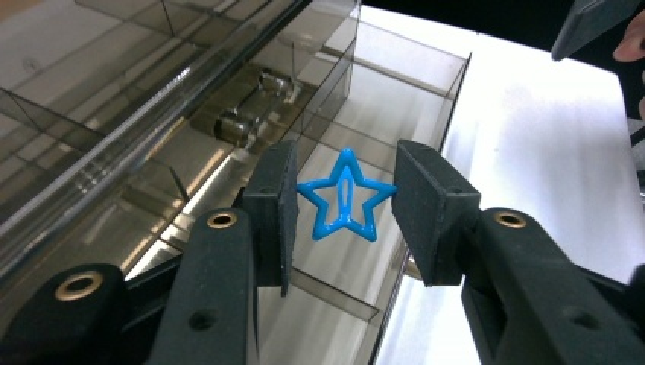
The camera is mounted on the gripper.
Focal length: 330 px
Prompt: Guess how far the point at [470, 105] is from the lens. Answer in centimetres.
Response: 25.3

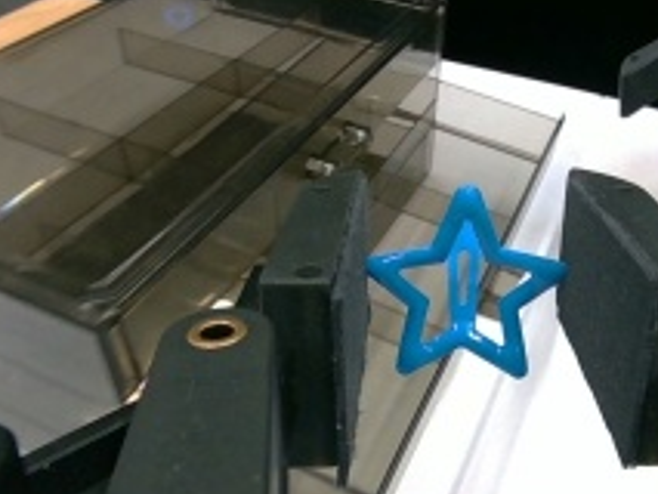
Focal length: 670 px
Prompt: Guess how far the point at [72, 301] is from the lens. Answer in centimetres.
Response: 17.8

